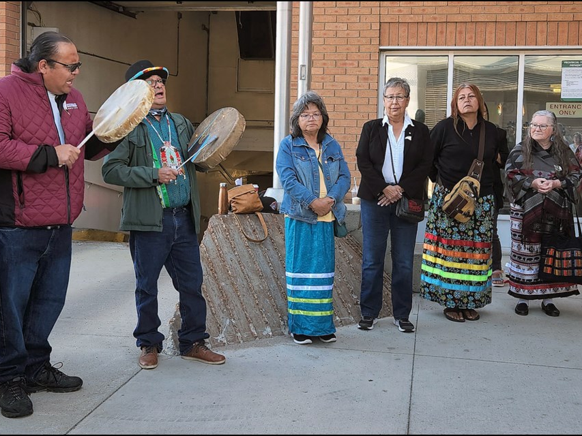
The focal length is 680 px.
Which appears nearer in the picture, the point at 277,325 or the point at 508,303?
the point at 277,325

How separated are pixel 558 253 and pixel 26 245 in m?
4.20

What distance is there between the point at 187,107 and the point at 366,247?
10593 millimetres

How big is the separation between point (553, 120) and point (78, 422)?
4375 mm

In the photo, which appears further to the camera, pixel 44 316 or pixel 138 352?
pixel 138 352

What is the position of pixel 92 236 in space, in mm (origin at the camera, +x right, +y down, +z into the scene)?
(-3233, 294, 11056)

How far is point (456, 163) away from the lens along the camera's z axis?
5623 mm

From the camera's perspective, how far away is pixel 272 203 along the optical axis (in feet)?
20.3

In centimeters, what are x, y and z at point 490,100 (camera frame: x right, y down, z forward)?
(247, -146, 846)

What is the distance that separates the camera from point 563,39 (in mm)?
8070

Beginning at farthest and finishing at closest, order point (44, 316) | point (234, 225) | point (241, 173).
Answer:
1. point (241, 173)
2. point (234, 225)
3. point (44, 316)

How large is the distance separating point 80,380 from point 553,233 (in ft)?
13.1

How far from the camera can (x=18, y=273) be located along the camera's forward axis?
3.67 meters

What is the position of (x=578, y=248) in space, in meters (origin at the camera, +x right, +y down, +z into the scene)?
(2.39, 0.25, 5.69)

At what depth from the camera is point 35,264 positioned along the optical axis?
3.75 meters

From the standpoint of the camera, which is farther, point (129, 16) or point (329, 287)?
point (129, 16)

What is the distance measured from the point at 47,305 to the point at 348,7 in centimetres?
591

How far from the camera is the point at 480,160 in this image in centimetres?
560

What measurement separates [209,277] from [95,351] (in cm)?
99

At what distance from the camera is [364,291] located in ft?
18.0

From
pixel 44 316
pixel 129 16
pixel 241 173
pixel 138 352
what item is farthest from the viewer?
pixel 241 173

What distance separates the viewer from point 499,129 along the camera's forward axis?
5920mm

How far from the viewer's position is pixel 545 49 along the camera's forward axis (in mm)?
8201
